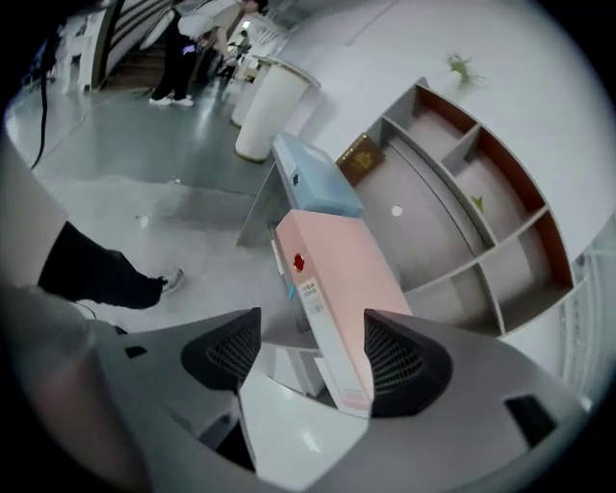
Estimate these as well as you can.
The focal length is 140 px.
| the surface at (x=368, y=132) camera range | 502 millimeters. |
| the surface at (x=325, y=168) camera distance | 427 millimeters. |
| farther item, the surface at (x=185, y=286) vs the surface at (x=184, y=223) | The surface at (x=184, y=223). |
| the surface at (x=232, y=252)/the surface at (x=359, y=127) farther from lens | The surface at (x=232, y=252). |
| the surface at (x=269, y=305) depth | 839 millimeters. |
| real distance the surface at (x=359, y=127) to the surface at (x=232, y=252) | 1071 millimeters. |
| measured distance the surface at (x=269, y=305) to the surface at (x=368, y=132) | 1047 millimeters. |
